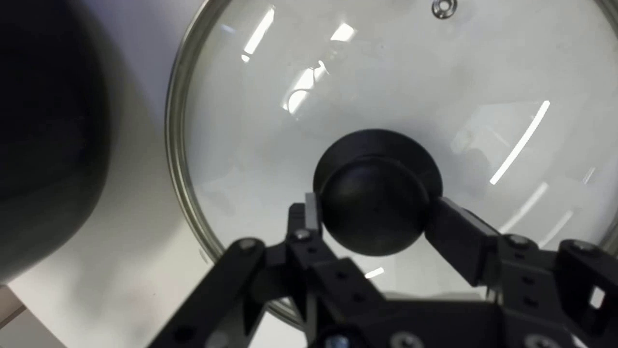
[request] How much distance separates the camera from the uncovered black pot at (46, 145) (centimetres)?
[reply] 16.7 centimetres
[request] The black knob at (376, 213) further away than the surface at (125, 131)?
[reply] No
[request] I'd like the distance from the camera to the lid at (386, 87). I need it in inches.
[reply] 7.3 inches
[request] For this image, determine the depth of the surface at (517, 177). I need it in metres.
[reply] 0.189 metres
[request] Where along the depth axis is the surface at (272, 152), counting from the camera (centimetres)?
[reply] 21.5 centimetres
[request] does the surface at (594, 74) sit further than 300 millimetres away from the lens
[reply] No
